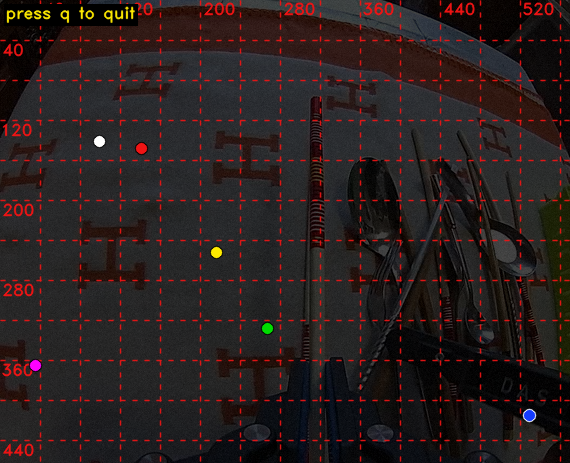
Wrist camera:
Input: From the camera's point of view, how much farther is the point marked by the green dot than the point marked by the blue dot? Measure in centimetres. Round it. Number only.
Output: 11
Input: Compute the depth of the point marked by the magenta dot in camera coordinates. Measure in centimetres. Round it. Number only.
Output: 15
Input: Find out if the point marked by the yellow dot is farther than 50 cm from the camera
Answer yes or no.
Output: No.
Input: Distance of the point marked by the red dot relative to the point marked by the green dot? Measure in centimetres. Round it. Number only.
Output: 15
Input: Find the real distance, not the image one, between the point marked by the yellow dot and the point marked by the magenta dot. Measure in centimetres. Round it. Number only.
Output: 14
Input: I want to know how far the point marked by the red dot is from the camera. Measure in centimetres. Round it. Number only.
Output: 22
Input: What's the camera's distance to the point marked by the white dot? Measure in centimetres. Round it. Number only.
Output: 21
